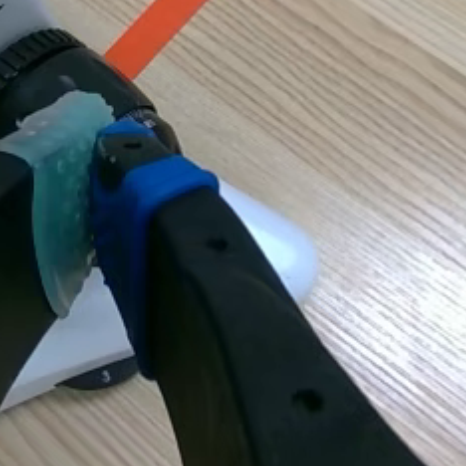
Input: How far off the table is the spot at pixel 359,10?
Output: 0.0 cm
